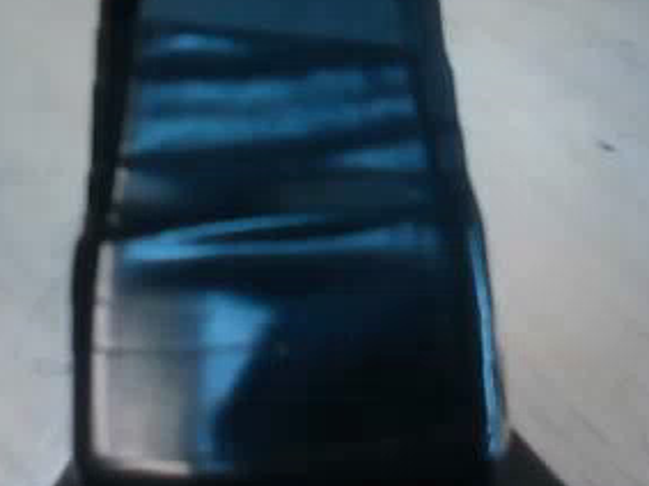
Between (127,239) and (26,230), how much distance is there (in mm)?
224

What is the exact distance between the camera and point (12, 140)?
11.98 inches

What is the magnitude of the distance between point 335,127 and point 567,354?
22.8 centimetres

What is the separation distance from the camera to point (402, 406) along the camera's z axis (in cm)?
8.3

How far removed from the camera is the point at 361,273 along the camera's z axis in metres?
0.084

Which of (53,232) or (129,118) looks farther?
(53,232)

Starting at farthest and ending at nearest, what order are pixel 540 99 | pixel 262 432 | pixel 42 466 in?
pixel 540 99 → pixel 42 466 → pixel 262 432

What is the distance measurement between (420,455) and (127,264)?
21mm

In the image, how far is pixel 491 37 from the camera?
0.315 m

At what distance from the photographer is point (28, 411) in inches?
11.61

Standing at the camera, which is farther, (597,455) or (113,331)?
(597,455)

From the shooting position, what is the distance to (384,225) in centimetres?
8.4

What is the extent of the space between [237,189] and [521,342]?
8.91 inches

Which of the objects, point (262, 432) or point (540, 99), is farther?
point (540, 99)

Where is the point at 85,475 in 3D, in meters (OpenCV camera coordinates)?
(-0.014, 0.014, 0.084)

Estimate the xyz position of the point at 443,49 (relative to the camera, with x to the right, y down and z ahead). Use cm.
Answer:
(2.7, -4.3, 31.3)

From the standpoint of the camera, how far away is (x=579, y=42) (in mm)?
316

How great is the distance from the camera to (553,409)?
302mm

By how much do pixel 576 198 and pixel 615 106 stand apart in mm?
23

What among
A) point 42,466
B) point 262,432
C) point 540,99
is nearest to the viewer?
point 262,432

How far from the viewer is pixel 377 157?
0.277ft

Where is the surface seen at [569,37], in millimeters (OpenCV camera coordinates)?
(55, -46, 316)
